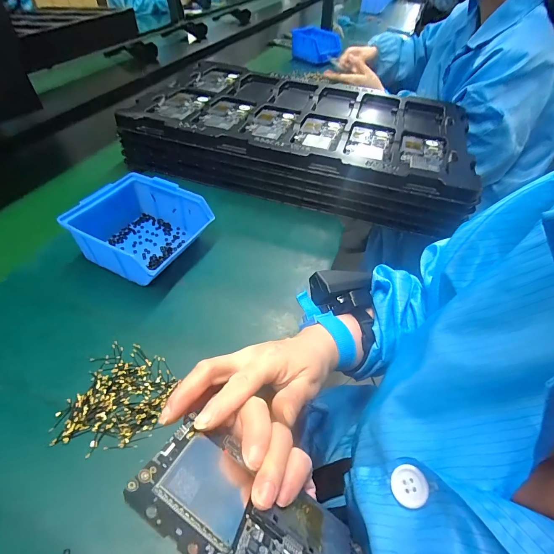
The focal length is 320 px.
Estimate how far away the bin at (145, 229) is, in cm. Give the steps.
Edges: (92, 262), (175, 183)
Real span ~ 14.6 cm
Span in pixels = sqrt((175 - 92)**2 + (262 - 183)**2) = 115 px
Depth = focal length * real span / span in pixels = 320 * 14.6 / 115 = 40.6 cm
